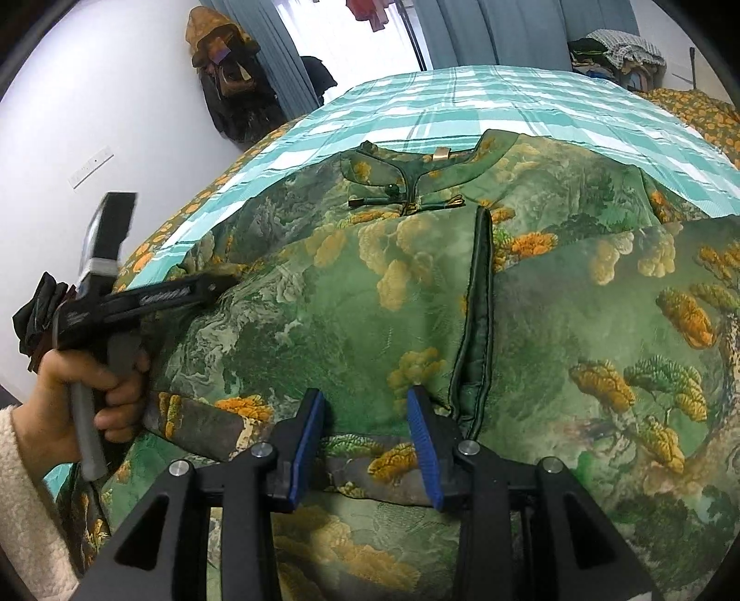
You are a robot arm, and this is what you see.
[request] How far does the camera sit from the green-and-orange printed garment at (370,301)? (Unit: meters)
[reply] approximately 0.118 metres
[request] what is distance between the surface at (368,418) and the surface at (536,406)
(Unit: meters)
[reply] approximately 0.064 metres
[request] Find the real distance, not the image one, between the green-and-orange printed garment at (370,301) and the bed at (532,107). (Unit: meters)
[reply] approximately 0.556 metres
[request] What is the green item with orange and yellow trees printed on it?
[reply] It is a garment that looks like a jacket or top.
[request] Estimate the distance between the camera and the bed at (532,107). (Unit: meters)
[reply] approximately 0.352 metres
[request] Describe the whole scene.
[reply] A printed green garment is spread out on a bed in a room with white walls and blue-grey curtains. A hand at the left holds a black and grey device, and two black gripper jaws with blue tips reach in from the bottom. More clothes hang or lie in a pile in the background.
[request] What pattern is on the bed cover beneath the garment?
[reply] Teal and white checks
